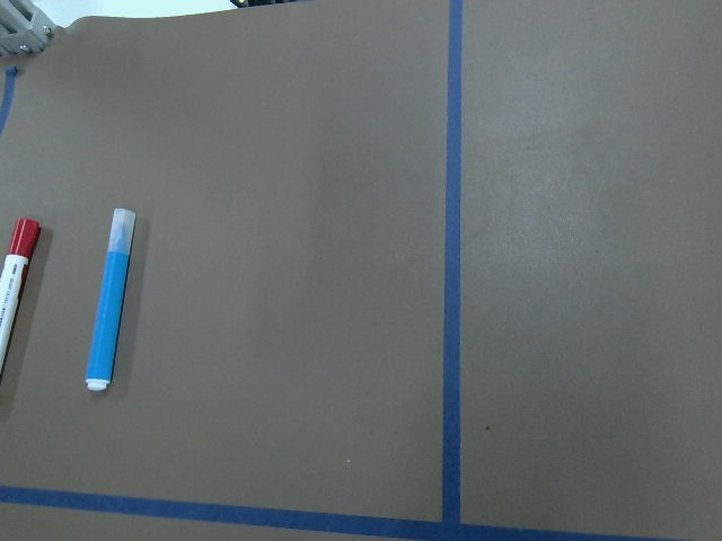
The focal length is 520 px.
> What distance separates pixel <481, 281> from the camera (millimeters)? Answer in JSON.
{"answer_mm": 336}
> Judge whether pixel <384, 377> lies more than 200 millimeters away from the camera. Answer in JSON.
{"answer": true}
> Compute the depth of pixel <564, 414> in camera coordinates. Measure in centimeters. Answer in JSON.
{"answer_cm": 30.0}
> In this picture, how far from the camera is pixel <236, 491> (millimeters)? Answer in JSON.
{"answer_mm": 319}
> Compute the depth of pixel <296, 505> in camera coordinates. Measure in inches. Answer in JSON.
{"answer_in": 12.2}
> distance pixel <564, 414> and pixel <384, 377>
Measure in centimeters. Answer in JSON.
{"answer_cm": 10.7}
